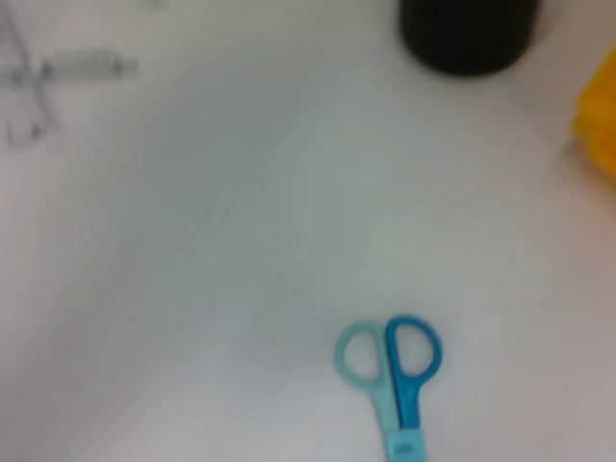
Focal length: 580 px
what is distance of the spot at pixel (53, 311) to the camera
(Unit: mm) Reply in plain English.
Looks like 328 millimetres.
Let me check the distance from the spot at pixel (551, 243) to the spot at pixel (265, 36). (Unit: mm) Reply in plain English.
Just about 220 millimetres.
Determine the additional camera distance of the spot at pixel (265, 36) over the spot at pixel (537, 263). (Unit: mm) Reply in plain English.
77 millimetres, approximately.
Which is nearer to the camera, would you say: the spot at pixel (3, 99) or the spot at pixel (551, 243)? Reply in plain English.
It looks like the spot at pixel (551, 243) is nearer.
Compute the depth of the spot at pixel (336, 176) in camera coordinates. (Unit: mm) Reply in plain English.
Maybe 338 millimetres.
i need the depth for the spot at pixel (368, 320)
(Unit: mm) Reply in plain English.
The depth is 305 millimetres.
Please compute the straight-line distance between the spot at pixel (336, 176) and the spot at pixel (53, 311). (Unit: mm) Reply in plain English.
Roughly 176 millimetres.
